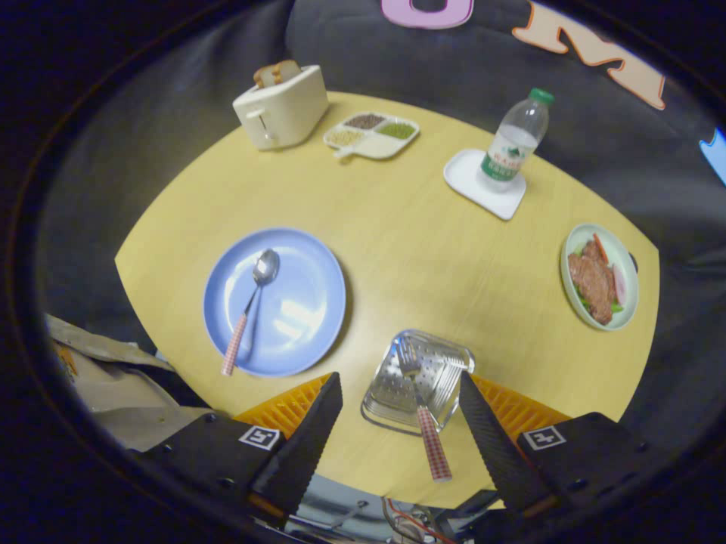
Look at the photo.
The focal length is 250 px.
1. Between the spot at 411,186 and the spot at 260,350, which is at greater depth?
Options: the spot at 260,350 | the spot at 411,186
the spot at 411,186
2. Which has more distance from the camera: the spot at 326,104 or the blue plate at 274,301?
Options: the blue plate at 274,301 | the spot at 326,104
the spot at 326,104
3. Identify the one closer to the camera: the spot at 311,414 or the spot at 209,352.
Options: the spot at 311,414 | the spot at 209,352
the spot at 311,414
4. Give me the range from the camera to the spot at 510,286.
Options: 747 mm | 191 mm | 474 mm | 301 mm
301 mm
